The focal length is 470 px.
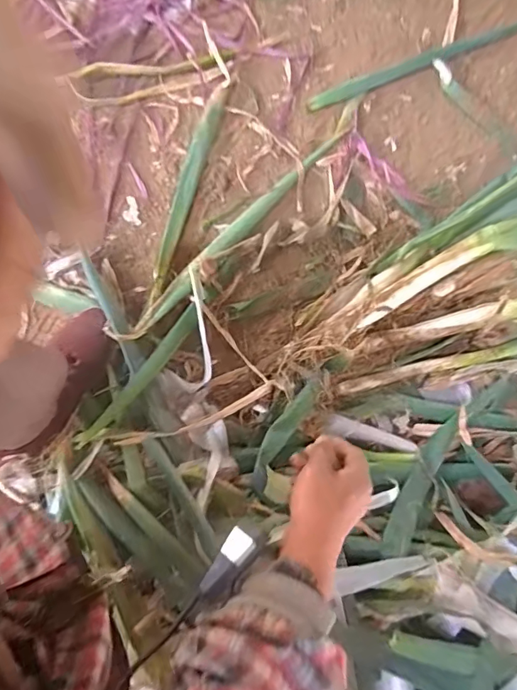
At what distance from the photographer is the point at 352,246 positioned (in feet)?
2.471

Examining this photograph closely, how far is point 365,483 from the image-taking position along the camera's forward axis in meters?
0.428

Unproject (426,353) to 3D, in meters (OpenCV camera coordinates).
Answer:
(0.259, 0.014, 0.725)

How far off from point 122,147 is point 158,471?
1.699 ft

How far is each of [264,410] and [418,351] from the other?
25.7 centimetres

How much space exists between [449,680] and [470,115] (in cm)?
83.3

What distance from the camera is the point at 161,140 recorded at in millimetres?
755

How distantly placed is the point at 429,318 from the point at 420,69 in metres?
0.436

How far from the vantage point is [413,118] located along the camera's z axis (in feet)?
2.609

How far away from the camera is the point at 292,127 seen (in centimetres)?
77.4

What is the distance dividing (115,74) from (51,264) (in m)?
0.328

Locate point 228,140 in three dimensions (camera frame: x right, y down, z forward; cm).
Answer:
(-4.9, -32.8, 75.7)

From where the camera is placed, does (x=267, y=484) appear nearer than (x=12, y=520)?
No

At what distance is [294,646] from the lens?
29.6cm

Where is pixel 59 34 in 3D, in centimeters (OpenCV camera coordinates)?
(-33.3, -51.8, 78.6)

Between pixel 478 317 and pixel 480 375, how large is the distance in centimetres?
9.6

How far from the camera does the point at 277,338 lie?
735 millimetres

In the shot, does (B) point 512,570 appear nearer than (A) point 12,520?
No

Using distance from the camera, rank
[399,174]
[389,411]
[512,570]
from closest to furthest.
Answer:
[512,570] < [389,411] < [399,174]

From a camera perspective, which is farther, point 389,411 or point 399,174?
point 399,174

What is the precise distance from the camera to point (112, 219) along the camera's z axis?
737 millimetres

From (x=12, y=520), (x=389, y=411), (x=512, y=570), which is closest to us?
(x=12, y=520)

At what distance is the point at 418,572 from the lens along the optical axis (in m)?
0.574
